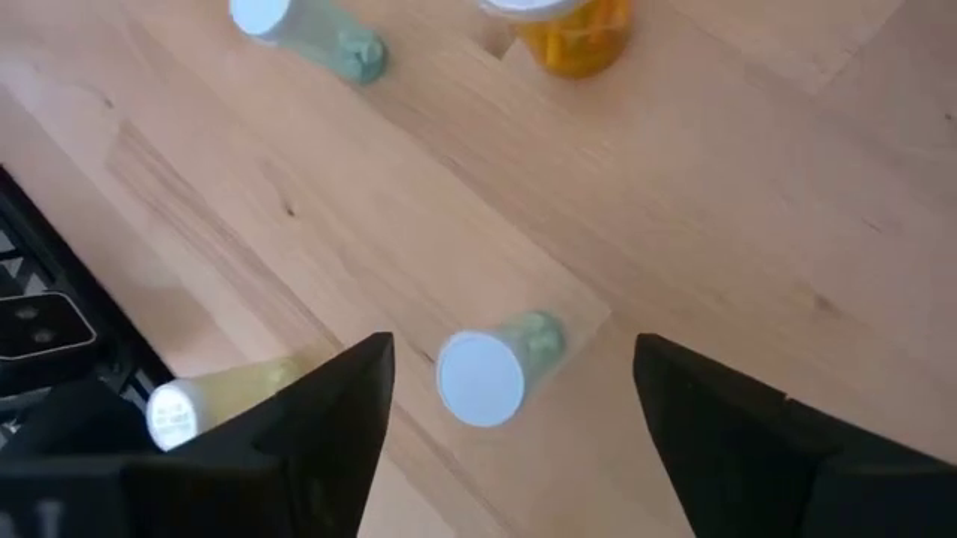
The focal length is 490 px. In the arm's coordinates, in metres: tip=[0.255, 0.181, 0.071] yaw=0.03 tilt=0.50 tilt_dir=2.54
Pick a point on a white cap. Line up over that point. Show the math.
White cap: at (480, 375)
Going straight down, the gripper lands at: (592, 304)
Error right in the picture: about -0.019 m
Error up in the picture: about -0.012 m
Picture right, in the arm's axes = (cos(yaw), sin(yaw)) = (cos(0.03), sin(0.03)) = (1.000, 0.030)
Picture up, in the arm's axes = (-sin(yaw), cos(yaw)) = (-0.030, 1.000)
Move = error right * picture right + error up * picture up = -0.019 * (1.000, 0.030) + (-0.012) * (-0.030, 1.000) = (-0.019, -0.013) m
Goal = tip + move = (0.255, 0.181) + (-0.019, -0.013) = (0.236, 0.168) m
Length of the move = sqrt((-0.019)^2 + (-0.013)^2) = 0.023 m
Lined up to begin with (within 0.02 m)? 0.023 >= 0.02, so no
